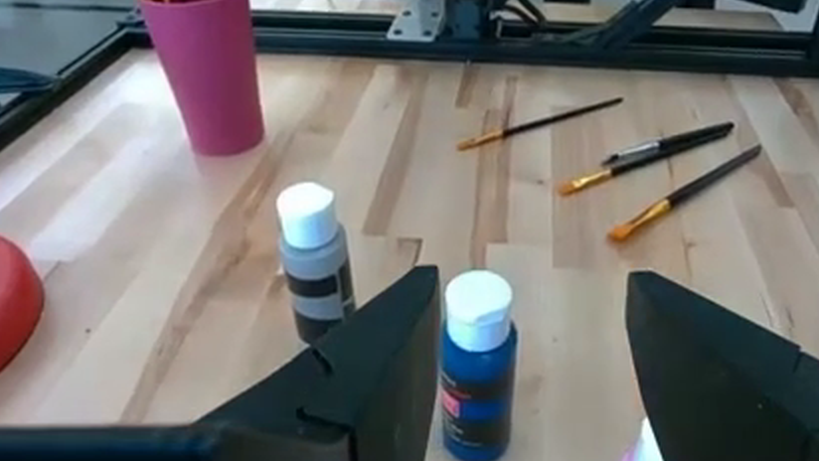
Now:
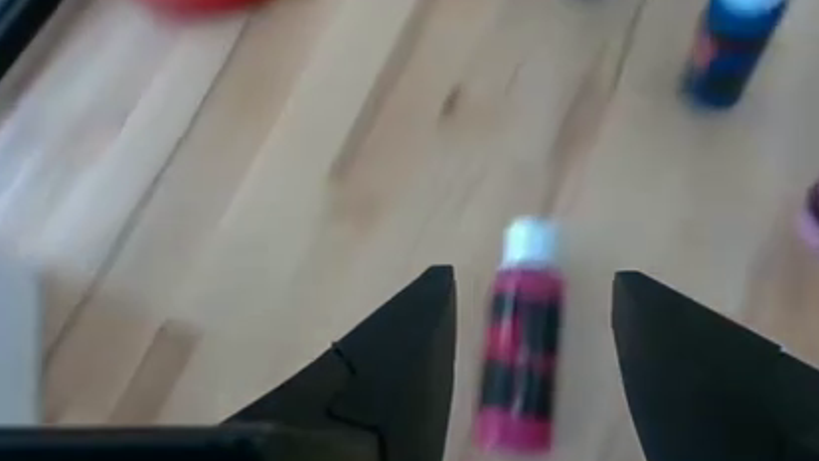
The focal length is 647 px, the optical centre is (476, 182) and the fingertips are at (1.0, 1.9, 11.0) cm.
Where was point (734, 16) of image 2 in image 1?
[465, 358]
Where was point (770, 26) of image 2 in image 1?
[507, 363]
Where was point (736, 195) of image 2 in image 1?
out of view
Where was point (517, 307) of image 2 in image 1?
out of view
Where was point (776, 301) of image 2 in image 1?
out of view
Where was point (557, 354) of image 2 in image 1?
out of view
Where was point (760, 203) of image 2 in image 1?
out of view
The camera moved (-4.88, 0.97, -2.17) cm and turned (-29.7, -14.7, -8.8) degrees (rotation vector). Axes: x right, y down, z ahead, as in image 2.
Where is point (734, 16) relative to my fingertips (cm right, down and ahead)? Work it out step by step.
In image 1: (465, 358)
Lens distortion: small
With the camera's turn undone = (465, 358) rotated by (29.7, 14.7, 8.8) degrees = (636, 24)
Parallax in x = 636 − 734 = -98 px
Pixels from centre = 636 − 476 = 160 px
Depth = (focal length × move right − pixels from centre × move ahead) / parallax = (647 × (-4.88) − 160 × (-2.17)) / (-98) = (-3157.36 − (-347.2)) / (-98) = -2810.16 / (-98) = 28.7 cm
Right of the camera = (x − centre x) × depth / focal length = (734 − 476) × 28.7 / 647 = 11.4 cm
Down from the camera = (y − centre y) × depth / focal length = (16 − 182) × 28.7 / 647 = -7.4 cm
Offset = (right, down, depth) − fingertips = (11.4, -7.4, 28.7) − (1.0, 1.9, 11.0) = (10.4, -9.3, 17.7) cm
Between the fingers? no
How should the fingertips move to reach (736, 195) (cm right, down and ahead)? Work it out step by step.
In image 1: out of view, so can't triangulate
Depth by eye ≈ 32.4 cm
Right of the camera = (x − centre x) × depth / focal length = (736 − 476) × 32.4 / 647 = 13.0 cm
Down from the camera = (y − centre y) × depth / focal length = (195 − 182) × 32.4 / 647 = 0.7 cm
Offset = (right, down, depth) − fingertips = (13.0, 0.7, 32.4) − (1.0, 1.9, 11.0) = (12.0, -1.2, 21.4) cm
Between the fingers? no
